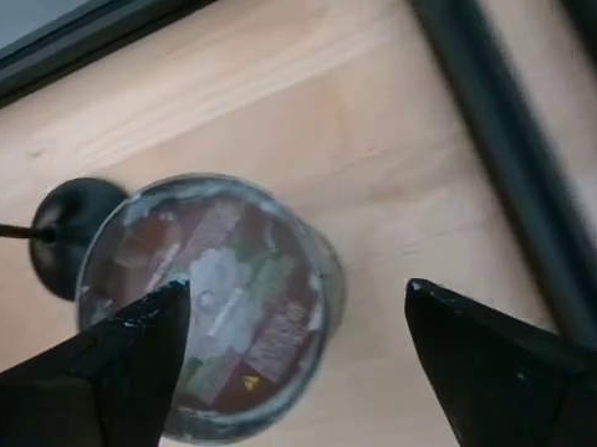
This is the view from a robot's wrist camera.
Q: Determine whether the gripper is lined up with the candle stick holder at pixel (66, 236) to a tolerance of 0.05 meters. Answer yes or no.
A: no
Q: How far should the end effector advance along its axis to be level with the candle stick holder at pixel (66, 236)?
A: 99 millimeters
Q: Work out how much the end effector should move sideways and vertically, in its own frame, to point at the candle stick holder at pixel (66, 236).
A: 111 millimeters to the left / 24 millimeters down
